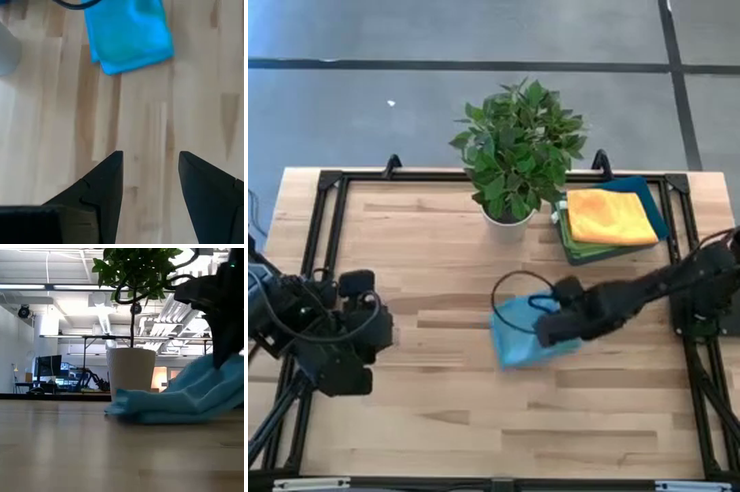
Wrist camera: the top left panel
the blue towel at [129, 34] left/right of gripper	left
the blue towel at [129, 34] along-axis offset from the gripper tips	34.1 cm
